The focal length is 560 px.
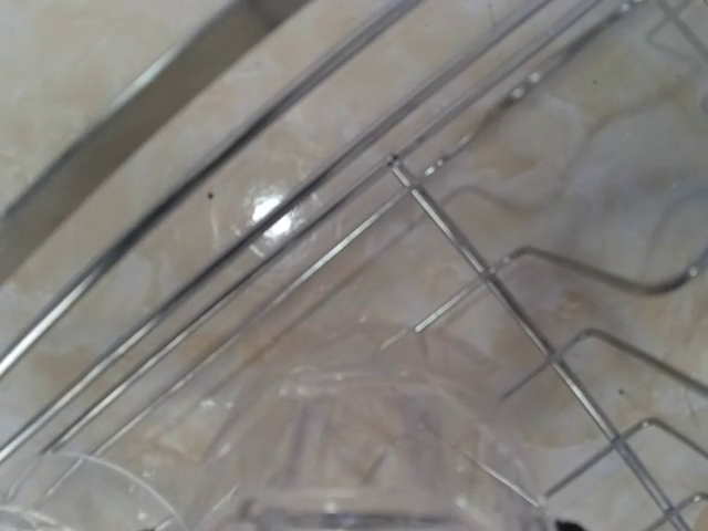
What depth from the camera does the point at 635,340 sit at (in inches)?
6.73

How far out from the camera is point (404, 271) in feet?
0.583

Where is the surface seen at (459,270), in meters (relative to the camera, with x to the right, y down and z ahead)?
(0.035, 0.001, 0.176)

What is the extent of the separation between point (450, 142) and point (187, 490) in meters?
0.147

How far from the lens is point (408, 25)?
0.582 ft

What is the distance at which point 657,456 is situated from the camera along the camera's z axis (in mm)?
170

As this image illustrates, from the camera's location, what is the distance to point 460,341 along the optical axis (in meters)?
0.176

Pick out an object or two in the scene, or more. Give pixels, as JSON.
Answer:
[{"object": "clear glass", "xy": [376, 444]}]

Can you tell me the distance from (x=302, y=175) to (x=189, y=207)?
0.039 meters

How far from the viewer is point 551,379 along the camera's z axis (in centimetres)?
17.3

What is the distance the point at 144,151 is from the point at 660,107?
175 mm

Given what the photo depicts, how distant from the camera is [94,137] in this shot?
0.187 meters

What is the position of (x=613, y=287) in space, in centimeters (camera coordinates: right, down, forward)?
(8.5, 0.7, 17.2)

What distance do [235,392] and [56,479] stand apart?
8.1cm

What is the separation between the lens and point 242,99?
0.182 m
